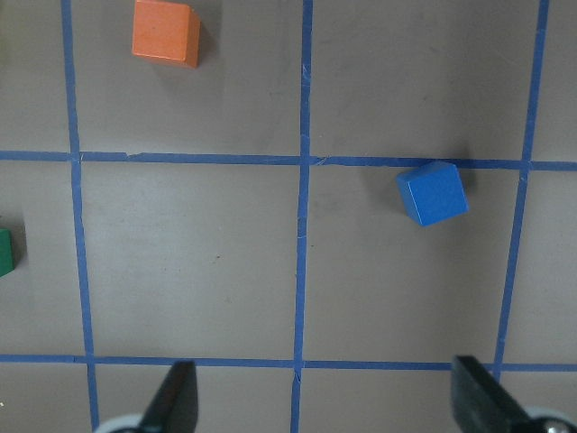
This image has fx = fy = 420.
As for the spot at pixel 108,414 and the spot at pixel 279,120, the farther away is the spot at pixel 108,414.
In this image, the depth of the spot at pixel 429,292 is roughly 481 millimetres.
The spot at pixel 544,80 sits 433 millimetres from the camera.
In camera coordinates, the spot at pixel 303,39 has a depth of 426 millimetres.
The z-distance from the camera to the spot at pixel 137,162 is 451 millimetres.
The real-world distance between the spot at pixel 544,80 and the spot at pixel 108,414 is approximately 625 millimetres.
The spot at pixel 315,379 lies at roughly 503 millimetres from the camera.
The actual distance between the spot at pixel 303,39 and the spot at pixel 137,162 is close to 217 millimetres.
